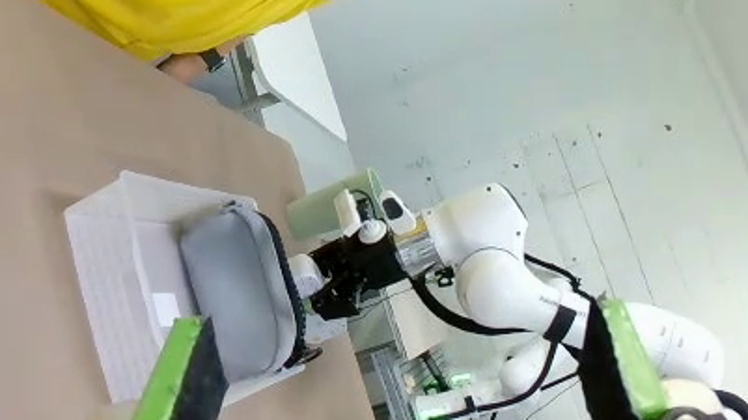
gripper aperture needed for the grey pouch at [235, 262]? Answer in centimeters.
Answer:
About 10.6 cm.
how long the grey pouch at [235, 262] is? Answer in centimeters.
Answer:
About 18.3 cm.
